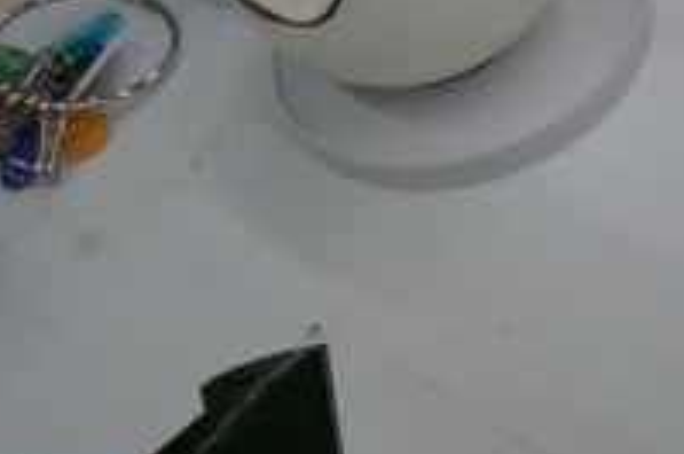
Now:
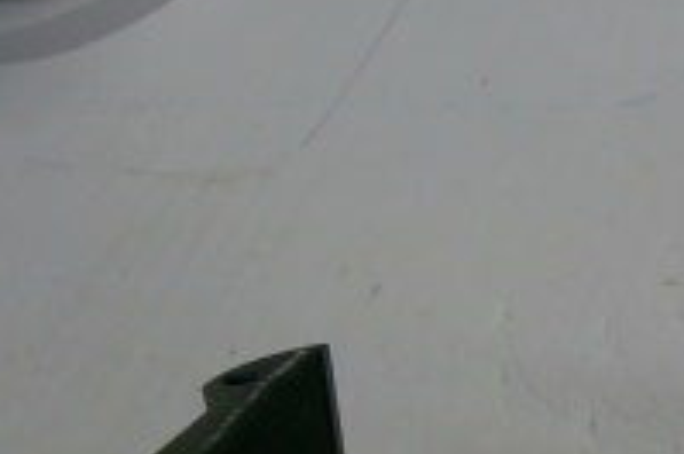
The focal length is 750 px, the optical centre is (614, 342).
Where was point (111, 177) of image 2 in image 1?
[496, 436]
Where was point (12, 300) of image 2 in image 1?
out of view
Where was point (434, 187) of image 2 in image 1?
out of view
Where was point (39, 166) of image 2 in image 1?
[410, 378]
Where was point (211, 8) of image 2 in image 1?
[601, 196]
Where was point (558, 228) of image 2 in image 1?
out of view
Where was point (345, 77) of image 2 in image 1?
out of view
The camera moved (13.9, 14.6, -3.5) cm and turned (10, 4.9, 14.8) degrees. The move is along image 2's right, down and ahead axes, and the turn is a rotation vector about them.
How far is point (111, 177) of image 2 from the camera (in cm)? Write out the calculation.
In image 1: (496, 436)
Lens distortion: small
Corrected for the turn = (496, 436) rotated by (-10, -4.9, -14.8) degrees = (471, 612)
Parallax in y = 612 - 177 = 435 px
Pixels from centre = 612 - 342 = 270 px
Depth = (focal length * move down - pixels from centre * move ahead) / parallax = (750 * 14.6 - 270 * (-3.5)) / 435 = (10950 - (-945)) / 435 = 11895 / 435 = 27.3 cm
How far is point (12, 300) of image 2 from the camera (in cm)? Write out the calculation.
In image 1: out of view, so can't triangulate
Depth: about 24.6 cm
